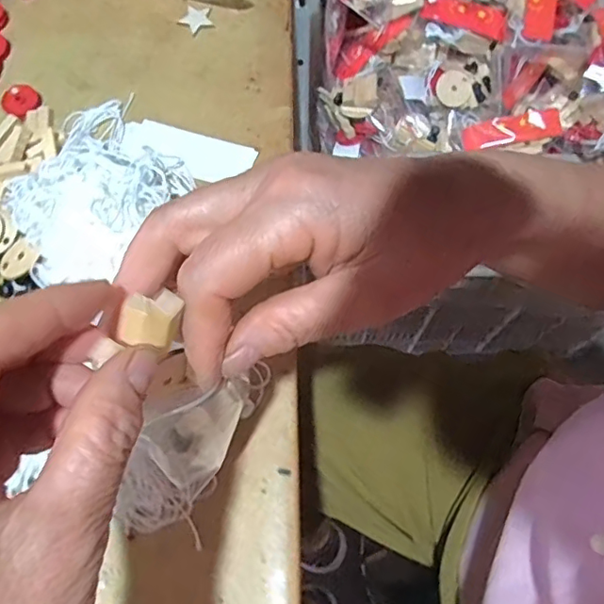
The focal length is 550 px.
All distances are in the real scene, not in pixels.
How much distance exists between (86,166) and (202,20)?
0.166m

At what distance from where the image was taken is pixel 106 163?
379mm

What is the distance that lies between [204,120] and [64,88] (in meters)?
0.119

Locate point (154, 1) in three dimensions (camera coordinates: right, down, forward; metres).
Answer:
(-0.123, -0.249, 0.456)

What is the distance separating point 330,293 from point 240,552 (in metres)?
0.190

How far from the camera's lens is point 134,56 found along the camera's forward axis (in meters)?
0.440

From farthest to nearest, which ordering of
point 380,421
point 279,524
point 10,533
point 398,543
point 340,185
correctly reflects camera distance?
point 398,543 > point 380,421 > point 279,524 > point 340,185 > point 10,533

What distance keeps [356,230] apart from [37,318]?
0.328ft

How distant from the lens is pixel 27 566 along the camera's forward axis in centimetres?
13.2

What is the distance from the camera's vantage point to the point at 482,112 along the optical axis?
0.557 m

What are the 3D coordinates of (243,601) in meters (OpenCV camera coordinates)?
(-0.032, 0.163, 0.300)

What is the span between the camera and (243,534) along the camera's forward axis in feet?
1.023

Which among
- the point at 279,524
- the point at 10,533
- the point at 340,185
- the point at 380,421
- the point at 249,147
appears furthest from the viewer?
the point at 380,421

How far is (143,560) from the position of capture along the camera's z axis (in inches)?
12.31

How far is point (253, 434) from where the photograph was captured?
1.087ft

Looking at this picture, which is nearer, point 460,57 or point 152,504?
point 152,504

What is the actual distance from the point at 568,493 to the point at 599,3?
46.1 centimetres

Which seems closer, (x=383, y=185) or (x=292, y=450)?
(x=383, y=185)

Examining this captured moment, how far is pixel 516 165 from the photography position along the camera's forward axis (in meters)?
0.220

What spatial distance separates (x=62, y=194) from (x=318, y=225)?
0.242 m

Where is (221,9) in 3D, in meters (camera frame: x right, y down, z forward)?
(-0.065, -0.238, 0.449)

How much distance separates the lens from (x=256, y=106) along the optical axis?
0.414m

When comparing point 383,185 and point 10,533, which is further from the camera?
point 383,185
